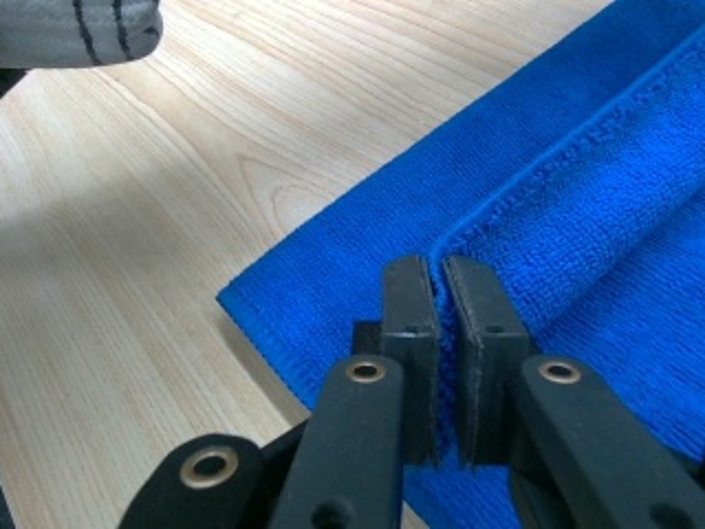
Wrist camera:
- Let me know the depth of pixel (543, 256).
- 0.129 m
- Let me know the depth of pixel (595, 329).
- 0.132 m
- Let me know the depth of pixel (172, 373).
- 0.164 m
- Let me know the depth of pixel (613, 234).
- 0.134 m
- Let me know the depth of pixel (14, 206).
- 0.232 m
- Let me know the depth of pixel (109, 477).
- 0.148 m
